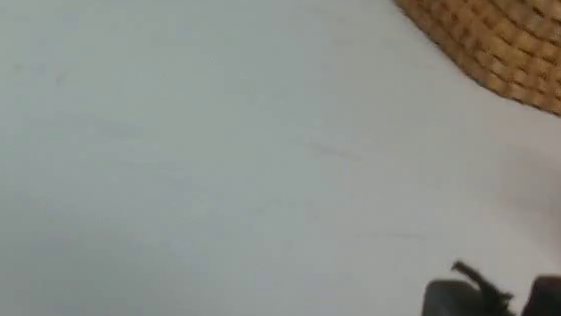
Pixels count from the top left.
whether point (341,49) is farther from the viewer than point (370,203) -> yes
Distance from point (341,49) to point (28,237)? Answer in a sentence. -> Between point (28,237) and point (341,49), the distance is 14 centimetres.
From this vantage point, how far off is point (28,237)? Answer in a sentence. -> From the viewpoint of this photo, point (28,237) is 23 centimetres away.
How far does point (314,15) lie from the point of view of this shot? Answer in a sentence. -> As far as I can tell, point (314,15) is 34 centimetres from the camera.
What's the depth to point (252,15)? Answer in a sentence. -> From where the picture was taken, point (252,15) is about 32 centimetres away.
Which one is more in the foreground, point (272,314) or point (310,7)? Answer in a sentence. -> Of point (272,314) and point (310,7), the camera is closer to point (272,314).
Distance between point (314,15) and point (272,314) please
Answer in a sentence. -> The segment joining point (314,15) and point (272,314) has a length of 13 centimetres.
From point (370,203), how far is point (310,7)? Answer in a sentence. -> The estimated distance from point (310,7) to point (370,203) is 9 centimetres.
